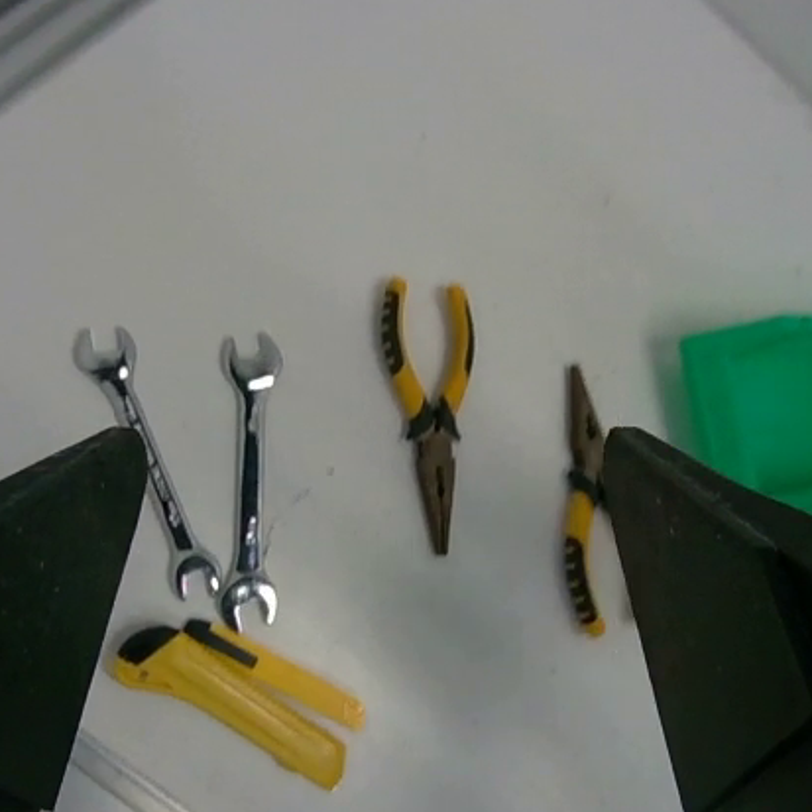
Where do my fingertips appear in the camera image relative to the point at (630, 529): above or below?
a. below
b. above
b

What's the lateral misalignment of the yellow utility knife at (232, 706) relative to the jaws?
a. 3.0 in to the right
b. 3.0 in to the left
b

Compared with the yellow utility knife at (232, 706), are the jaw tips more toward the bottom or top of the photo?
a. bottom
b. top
b

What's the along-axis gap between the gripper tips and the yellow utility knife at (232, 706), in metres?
0.022 m.

